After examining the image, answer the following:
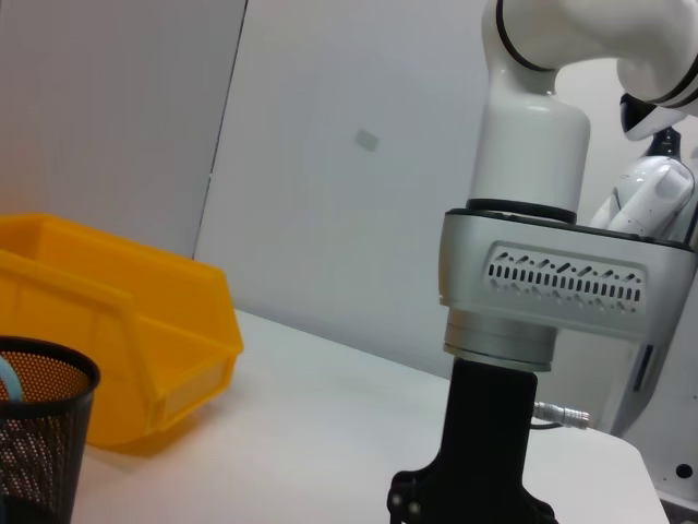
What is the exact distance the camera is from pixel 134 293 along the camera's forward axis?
0.587 m

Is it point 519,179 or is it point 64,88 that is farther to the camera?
point 64,88

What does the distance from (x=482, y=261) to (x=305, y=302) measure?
0.588 meters

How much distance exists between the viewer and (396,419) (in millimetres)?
669

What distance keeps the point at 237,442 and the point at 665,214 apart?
161.6 centimetres

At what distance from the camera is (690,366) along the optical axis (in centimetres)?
194.4

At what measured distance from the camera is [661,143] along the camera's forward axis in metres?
1.990

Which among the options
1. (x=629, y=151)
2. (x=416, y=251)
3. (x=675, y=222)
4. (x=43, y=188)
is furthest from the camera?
(x=629, y=151)

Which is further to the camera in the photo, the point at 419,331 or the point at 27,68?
the point at 419,331

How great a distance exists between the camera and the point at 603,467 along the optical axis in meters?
0.684

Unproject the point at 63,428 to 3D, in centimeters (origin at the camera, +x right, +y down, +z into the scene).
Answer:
(-13.2, 7.8, 31.9)

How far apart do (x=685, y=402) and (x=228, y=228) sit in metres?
1.621

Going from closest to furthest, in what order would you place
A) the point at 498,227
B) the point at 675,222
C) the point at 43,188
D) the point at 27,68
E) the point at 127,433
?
the point at 498,227 < the point at 127,433 < the point at 27,68 < the point at 43,188 < the point at 675,222

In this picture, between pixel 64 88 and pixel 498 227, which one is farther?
pixel 64 88

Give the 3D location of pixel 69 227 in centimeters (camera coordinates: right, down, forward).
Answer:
(-24.5, -3.4, 60.1)

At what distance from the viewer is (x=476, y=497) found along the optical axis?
35.2 cm

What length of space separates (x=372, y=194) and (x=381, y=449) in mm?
381

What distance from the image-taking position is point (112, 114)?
669 mm

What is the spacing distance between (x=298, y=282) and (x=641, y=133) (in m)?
1.491

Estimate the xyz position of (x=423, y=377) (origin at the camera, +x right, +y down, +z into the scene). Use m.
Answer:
(0.102, 0.139, 0.824)

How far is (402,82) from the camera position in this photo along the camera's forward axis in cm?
84.8

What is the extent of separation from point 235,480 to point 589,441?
44.7cm

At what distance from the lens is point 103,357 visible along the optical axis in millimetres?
455
